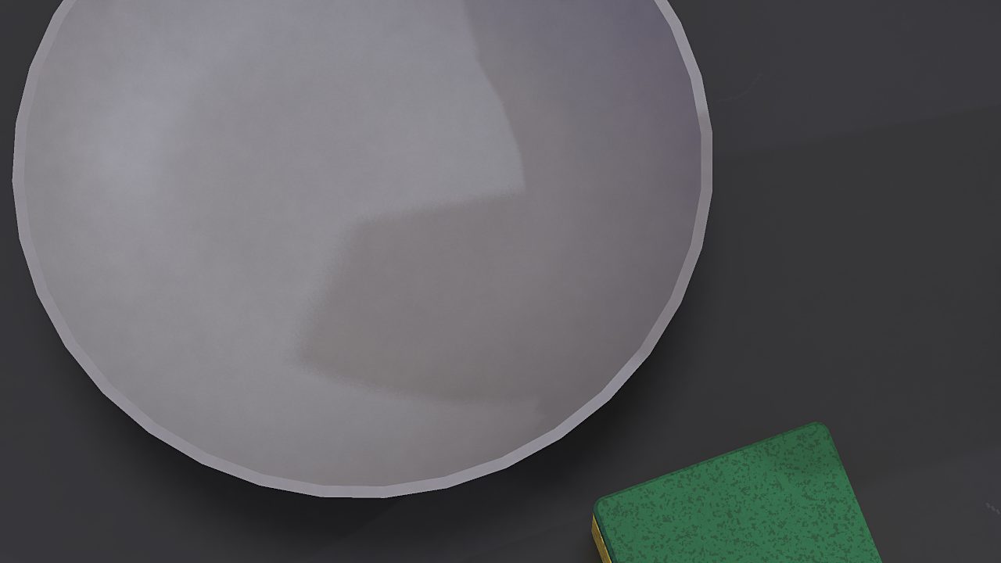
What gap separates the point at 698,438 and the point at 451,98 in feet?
0.379

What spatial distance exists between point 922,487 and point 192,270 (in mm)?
203

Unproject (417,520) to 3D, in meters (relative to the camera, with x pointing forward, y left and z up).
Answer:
(0.880, 0.022, -0.063)

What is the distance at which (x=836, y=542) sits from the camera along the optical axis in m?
0.850

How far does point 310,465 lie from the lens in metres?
0.858

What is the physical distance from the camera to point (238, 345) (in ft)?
2.914

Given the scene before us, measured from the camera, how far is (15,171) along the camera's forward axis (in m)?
0.868

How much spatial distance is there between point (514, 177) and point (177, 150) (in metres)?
0.091

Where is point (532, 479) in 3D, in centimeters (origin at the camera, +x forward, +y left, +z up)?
(88.4, -0.8, -5.2)

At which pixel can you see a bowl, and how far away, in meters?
(362, 223), 0.900 meters

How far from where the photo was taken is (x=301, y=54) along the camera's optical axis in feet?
3.000

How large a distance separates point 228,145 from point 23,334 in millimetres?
75

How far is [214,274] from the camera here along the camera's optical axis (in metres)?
0.896

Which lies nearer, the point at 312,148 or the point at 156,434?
the point at 156,434

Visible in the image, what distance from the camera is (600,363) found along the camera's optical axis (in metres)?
0.864

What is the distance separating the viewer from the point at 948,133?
911 mm

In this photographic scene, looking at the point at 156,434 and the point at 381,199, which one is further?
the point at 381,199
